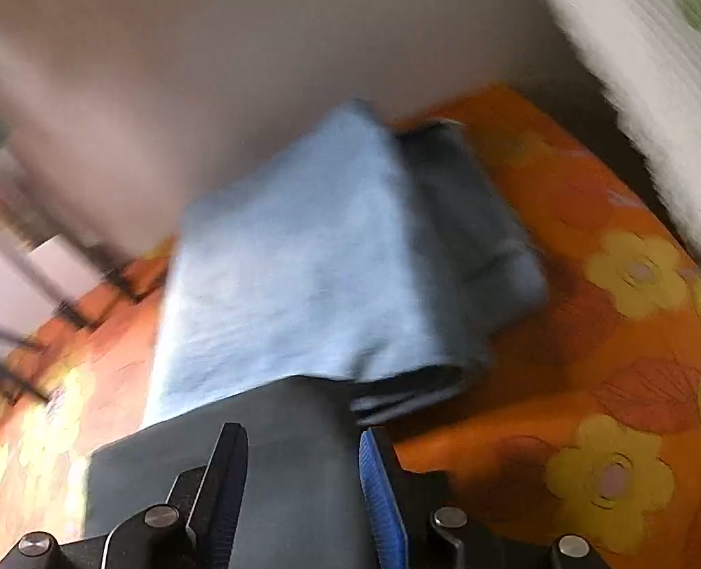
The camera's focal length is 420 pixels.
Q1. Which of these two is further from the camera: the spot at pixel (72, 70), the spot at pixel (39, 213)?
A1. the spot at pixel (39, 213)

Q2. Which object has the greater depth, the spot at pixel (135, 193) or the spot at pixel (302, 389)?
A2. the spot at pixel (135, 193)

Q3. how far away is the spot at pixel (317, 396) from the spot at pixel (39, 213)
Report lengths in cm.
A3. 42.7 cm

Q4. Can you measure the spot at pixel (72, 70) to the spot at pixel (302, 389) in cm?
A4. 39.4 cm

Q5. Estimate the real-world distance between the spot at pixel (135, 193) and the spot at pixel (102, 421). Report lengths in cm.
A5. 26.2 cm

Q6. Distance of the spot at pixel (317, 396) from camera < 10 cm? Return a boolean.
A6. false

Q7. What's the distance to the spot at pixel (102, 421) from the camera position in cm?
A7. 33.3 cm

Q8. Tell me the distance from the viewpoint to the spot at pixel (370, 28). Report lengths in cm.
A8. 35.0 cm

